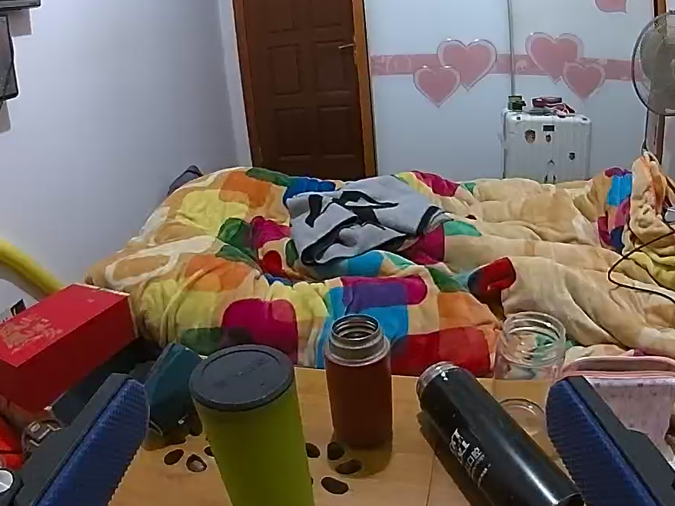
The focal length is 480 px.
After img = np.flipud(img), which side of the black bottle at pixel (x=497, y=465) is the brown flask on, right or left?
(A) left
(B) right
A
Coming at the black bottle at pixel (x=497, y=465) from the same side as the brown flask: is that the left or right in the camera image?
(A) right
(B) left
B
